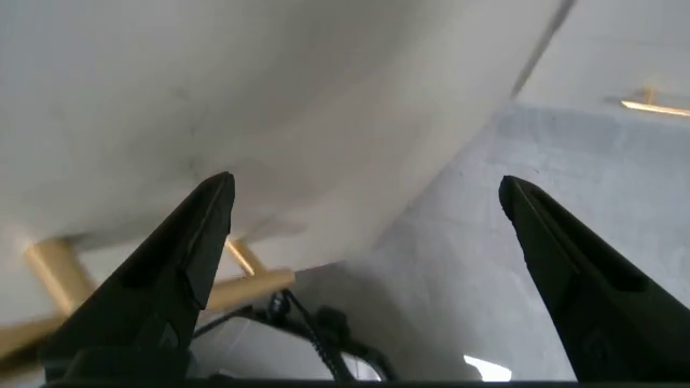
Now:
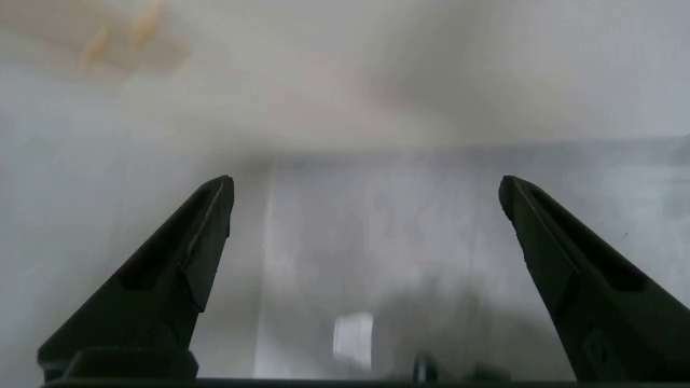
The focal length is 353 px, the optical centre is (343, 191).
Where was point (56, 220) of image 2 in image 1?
out of view
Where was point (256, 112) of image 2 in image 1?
out of view
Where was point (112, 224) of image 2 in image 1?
out of view
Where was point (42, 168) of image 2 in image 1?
out of view
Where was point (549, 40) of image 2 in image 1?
out of view
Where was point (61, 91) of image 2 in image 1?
out of view
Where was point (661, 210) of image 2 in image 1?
[480, 156]
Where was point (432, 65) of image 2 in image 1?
out of view
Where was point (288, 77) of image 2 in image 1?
out of view
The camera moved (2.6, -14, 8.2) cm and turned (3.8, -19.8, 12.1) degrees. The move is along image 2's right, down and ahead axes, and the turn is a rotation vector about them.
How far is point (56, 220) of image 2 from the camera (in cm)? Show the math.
Match in image 1: out of view, so can't triangulate
Estimated depth ~ 58.4 cm
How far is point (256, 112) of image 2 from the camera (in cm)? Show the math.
Match in image 1: out of view, so can't triangulate
Estimated depth ~ 43.5 cm
